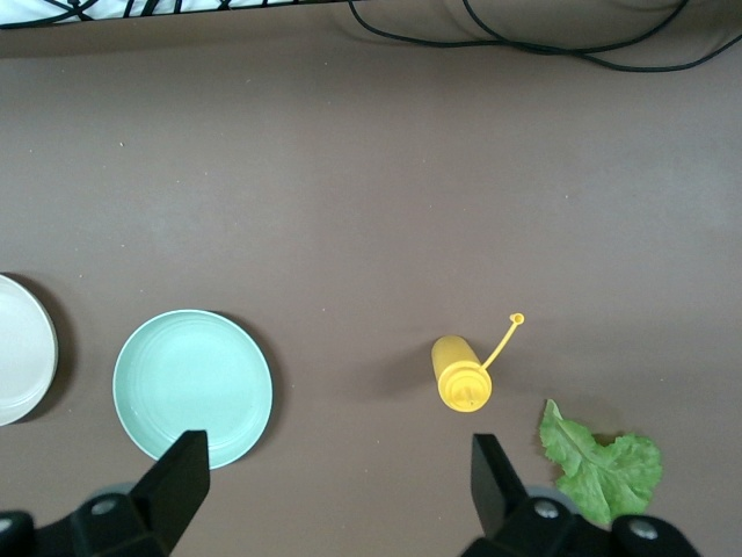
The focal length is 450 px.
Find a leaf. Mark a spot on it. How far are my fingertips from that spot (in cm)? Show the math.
Where the fingertips would meet: pixel (344, 443), depth ≈ 16.4 cm
Leaf: pixel (609, 480), depth ≈ 52.9 cm
Forward = object depth − fingertip depth = 52.9 − 16.4 = 36.5 cm
Right of the fingertips ≈ 29.1 cm
Down from the fingertips ≈ 17.9 cm
Distance = √(forward² + right² + down²) = √(36.5² + 29.1² + 17.9²) = 50.0 cm
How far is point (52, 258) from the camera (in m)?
0.57
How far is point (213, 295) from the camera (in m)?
0.56
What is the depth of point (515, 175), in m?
0.53
